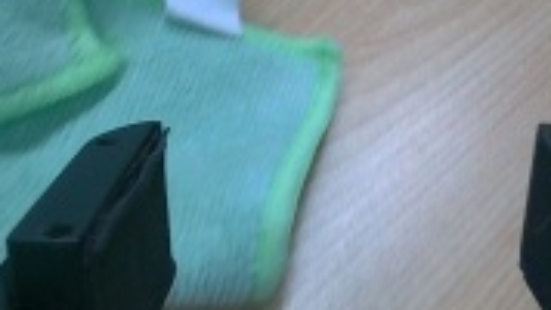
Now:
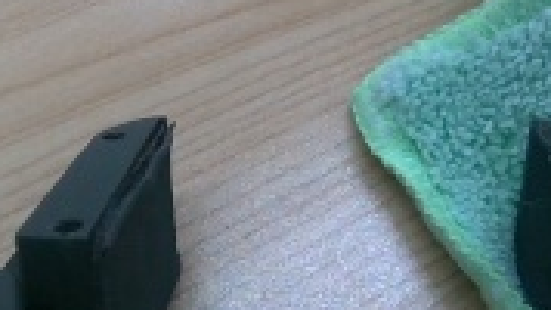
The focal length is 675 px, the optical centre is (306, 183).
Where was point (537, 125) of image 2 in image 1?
on the gripper
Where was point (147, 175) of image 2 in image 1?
on the gripper
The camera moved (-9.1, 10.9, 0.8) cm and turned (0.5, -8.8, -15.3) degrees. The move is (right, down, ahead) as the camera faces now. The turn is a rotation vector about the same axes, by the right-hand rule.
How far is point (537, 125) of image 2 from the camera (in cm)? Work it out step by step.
Same point in image 1: it moves with the camera, so can't triangulate
Estimated depth ≈ 9.1 cm
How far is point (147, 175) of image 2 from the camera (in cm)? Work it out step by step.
Same point in image 1: it moves with the camera, so can't triangulate
Estimated depth ≈ 8.3 cm
